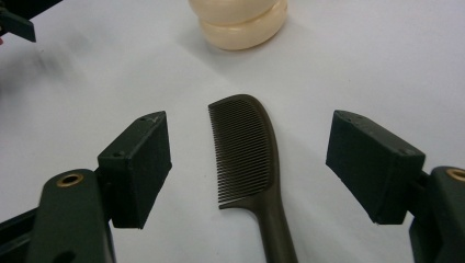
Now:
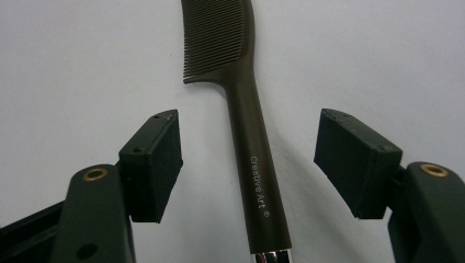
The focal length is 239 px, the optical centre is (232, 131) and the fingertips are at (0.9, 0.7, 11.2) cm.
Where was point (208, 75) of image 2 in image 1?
[240, 202]
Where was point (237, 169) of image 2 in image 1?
out of view
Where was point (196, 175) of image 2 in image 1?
out of view
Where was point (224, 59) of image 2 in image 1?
[253, 189]
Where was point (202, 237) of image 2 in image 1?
out of view
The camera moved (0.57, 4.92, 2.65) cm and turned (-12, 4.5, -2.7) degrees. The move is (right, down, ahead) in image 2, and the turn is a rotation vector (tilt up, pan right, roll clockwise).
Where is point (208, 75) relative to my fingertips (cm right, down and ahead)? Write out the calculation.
Same point in image 1: (240, 202)
Lens distortion: small
Without the rotation = (240, 202) rotated by (12, -4.5, 2.7) degrees = (219, 150)
Parallax in y = 150 - 75 = 75 px
Pixels from centre = 150 - 131 = 19 px
Depth = (focal length · move down - pixels from centre · move ahead) / parallax = (239 · 4.92 - 19 · 2.65) / 75 = (1175.88 - 50.35) / 75 = 1125.53 / 75 = 15.0 cm
Right of the camera = (x - centre x) · depth / focal length = (208 - 232) · 15.0 / 239 = -1.5 cm
Down from the camera = (y - centre y) · depth / focal length = (75 - 131) · 15.0 / 239 = -3.5 cm
From the fingertips = (right, down, depth) - fingertips = (-1.5, -3.5, 15.0) - (0.9, 0.7, 11.2) = (-2.4, -4.2, 3.8) cm
Between the fingers? no
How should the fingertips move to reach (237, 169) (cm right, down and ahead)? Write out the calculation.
Same point in image 1: out of view, so can't triangulate
Depth ≈ 12.2 cm
Right of the camera = (x - centre x) · depth / focal length = (237 - 232) · 12.2 / 239 = 0.3 cm
Down from the camera = (y - centre y) · depth / focal length = (169 - 131) · 12.2 / 239 = 1.9 cm
From the fingertips = (right, down, depth) - fingertips = (0.3, 1.9, 12.2) - (0.9, 0.7, 11.2) = (-0.6, 1.2, 1.0) cm
Between the fingers? maybe
